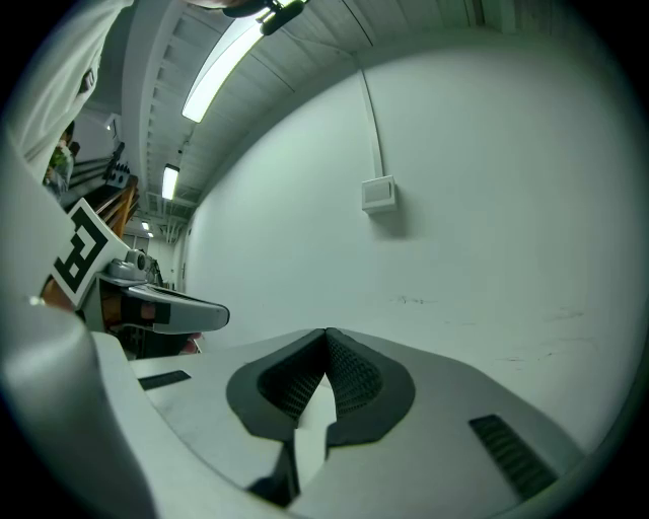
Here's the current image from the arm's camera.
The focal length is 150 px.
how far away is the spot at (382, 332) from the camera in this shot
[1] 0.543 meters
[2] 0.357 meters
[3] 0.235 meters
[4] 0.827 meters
[2] 0.357 meters
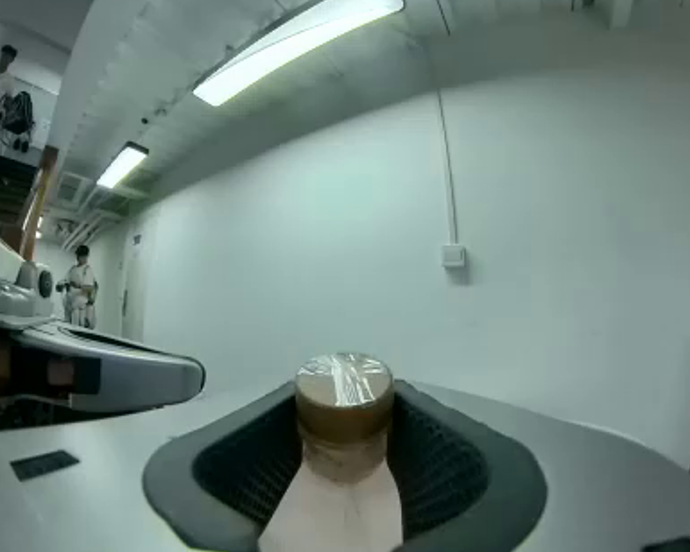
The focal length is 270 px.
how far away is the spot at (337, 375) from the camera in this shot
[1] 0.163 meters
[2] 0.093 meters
[2] 0.093 meters
